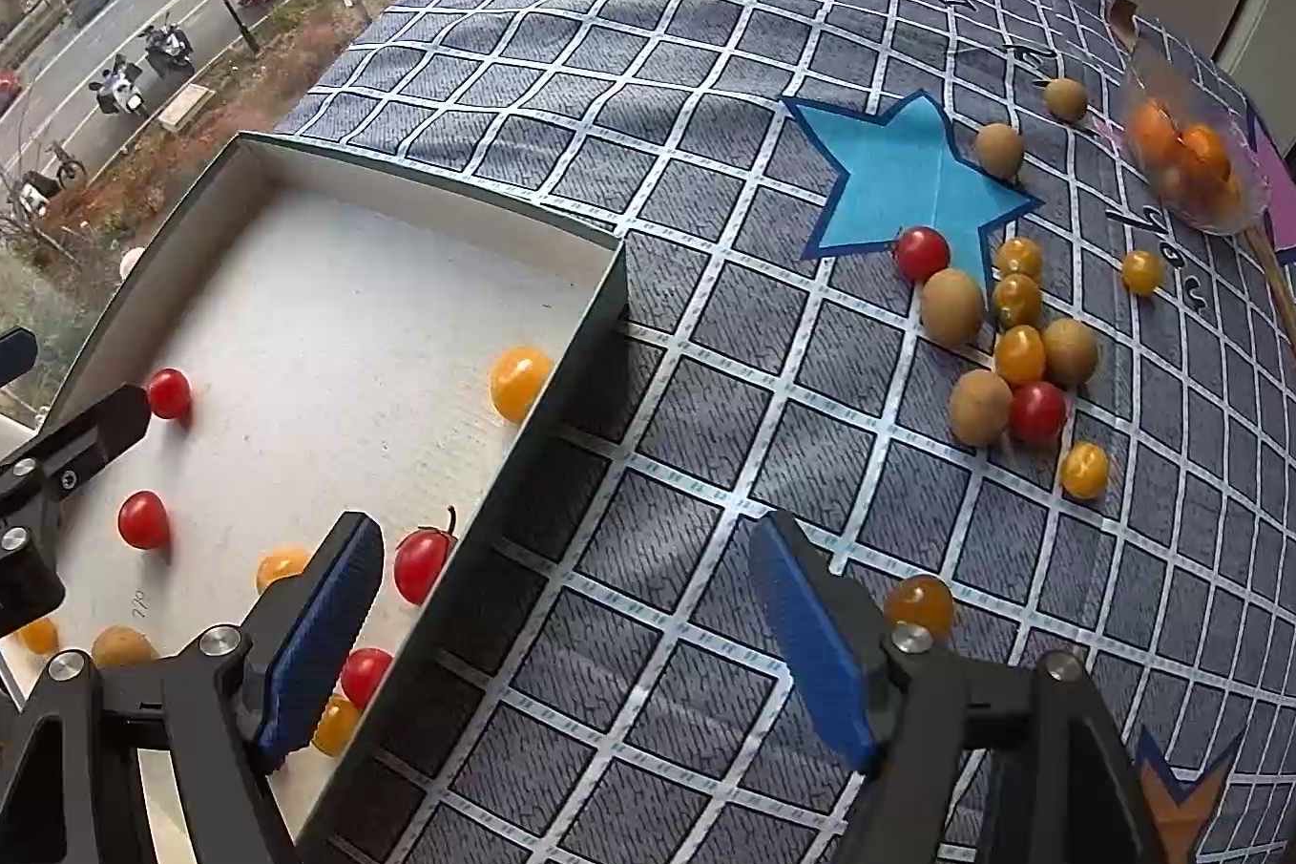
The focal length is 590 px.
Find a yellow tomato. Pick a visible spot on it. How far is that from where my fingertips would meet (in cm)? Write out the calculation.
Where the fingertips would meet: at (568, 530), depth ≈ 12.9 cm
Yellow tomato: at (519, 381), depth ≈ 18.3 cm
Forward = object depth - fingertip depth = 18.3 - 12.9 = 5.4 cm
Right of the fingertips ≈ -1.5 cm
Down from the fingertips ≈ -3.2 cm
Distance = √(forward² + right² + down²) = √(5.4² + (-1.5)² + (-3.2)²) = 6.5 cm
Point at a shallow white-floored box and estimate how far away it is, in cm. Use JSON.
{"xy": [427, 214], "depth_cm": 22.7}
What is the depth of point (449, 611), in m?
0.167
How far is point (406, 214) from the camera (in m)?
0.236
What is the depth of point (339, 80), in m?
0.302
